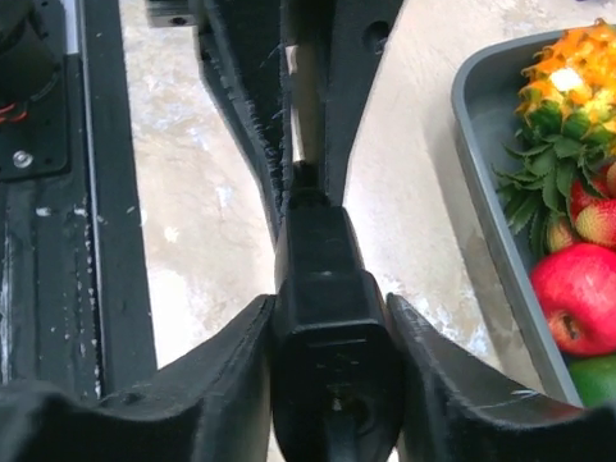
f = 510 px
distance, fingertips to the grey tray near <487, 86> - 0.364m
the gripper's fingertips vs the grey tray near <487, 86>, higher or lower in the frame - lower
